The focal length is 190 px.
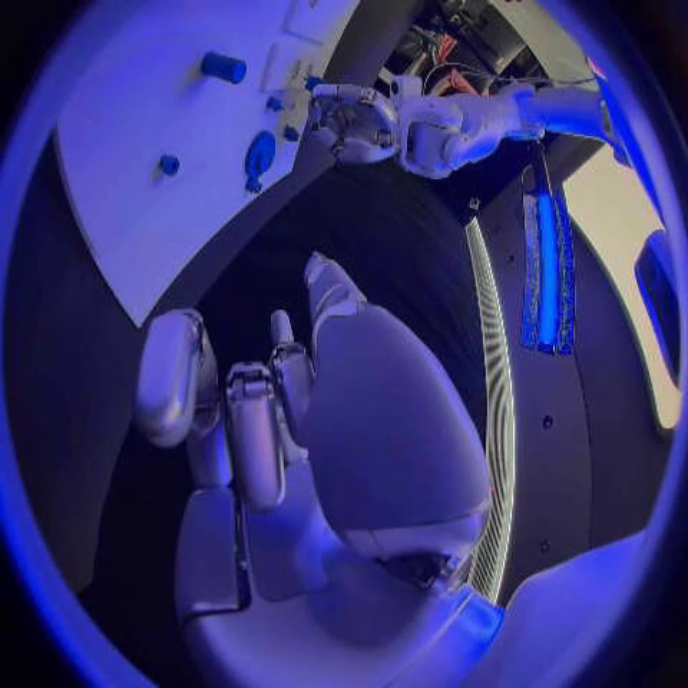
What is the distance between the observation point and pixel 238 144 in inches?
6.87

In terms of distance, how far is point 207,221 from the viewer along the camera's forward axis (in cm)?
20.8

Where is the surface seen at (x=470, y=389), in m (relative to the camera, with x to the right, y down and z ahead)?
(0.970, 0.263, 1.212)

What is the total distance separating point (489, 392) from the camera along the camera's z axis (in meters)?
1.260

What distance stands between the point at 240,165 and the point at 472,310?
1951mm

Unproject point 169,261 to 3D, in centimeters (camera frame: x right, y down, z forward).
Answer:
(-20.3, -8.0, 17.3)

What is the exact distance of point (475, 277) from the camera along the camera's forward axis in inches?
73.37

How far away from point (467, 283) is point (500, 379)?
2.868 ft

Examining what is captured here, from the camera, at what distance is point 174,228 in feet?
0.506

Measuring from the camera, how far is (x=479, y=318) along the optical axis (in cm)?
160.6

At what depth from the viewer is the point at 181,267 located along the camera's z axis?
20.0cm

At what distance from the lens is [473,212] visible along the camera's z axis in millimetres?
2338

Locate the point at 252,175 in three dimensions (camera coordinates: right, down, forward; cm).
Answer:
(-12.8, -20.3, 23.2)

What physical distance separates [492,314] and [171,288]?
2.154 m

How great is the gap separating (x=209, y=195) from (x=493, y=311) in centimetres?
212.9

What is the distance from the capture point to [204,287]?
0.298 meters

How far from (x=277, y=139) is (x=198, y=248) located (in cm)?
19.2

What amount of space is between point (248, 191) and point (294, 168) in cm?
18.4
